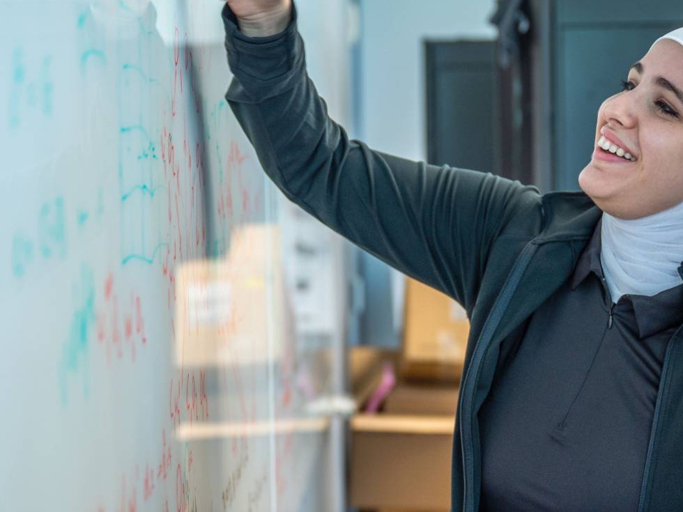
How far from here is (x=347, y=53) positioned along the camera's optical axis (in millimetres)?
3341

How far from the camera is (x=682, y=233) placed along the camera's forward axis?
42.7 inches

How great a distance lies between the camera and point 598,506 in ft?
3.53

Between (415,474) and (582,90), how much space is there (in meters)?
1.24

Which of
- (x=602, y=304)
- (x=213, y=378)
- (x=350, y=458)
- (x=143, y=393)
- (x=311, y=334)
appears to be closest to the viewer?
(x=143, y=393)

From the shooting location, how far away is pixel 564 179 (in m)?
2.27

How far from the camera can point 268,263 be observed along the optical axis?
1.34 meters

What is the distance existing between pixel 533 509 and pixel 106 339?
0.63 meters

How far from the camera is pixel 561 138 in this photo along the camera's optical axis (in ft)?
7.48

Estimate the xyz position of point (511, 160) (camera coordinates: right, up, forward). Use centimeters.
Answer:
(43, 24, 269)

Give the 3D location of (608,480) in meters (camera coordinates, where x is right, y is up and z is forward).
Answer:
(0.27, -0.23, 1.07)

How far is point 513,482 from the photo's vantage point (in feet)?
3.60

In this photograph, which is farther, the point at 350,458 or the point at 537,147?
the point at 350,458

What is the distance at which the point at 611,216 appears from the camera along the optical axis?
1.13 meters

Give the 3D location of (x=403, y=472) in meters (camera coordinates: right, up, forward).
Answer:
(0.18, -0.62, 3.00)

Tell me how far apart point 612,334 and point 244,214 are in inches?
16.2

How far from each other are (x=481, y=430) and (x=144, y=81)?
587mm

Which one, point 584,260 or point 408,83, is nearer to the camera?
point 584,260

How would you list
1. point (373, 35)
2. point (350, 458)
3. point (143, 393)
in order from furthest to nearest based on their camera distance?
point (373, 35) → point (350, 458) → point (143, 393)

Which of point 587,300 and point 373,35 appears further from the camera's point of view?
point 373,35

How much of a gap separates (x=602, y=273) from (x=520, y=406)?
0.54 ft

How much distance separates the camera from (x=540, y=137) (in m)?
2.31

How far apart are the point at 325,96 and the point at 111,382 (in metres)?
1.63
